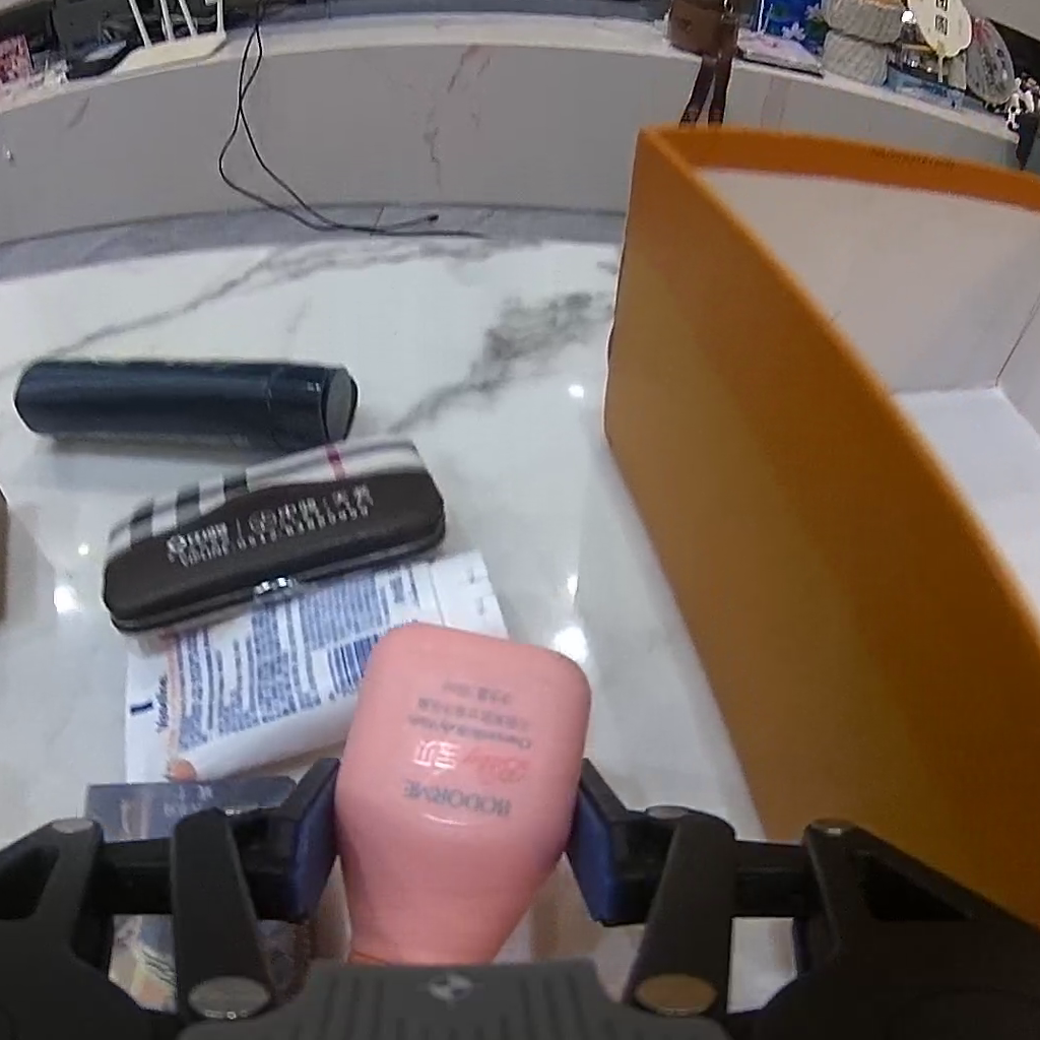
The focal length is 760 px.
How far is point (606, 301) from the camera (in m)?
0.318
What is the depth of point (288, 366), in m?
0.245
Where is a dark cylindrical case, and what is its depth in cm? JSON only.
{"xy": [189, 401], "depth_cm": 24.6}
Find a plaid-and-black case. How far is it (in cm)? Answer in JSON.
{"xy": [275, 533], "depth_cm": 21.0}
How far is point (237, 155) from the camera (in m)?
1.102
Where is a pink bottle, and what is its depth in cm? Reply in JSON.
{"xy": [468, 767], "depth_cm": 10.9}
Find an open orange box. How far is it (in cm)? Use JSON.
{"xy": [824, 523], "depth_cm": 13.2}
